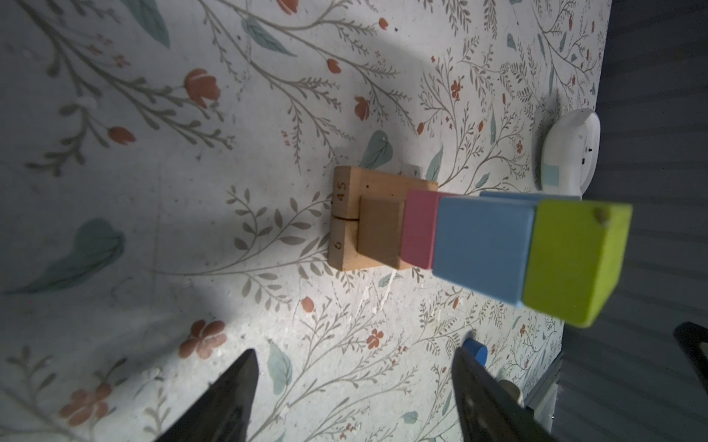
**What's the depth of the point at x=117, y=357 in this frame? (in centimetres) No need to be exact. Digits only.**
9

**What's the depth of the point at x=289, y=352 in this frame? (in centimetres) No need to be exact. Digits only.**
13

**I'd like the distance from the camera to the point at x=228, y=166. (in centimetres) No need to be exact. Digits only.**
10

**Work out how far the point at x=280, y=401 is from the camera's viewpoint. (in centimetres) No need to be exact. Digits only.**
13

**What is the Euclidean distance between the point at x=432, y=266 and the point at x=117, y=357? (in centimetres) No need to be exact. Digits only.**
12

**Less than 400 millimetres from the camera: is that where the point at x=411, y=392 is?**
Yes

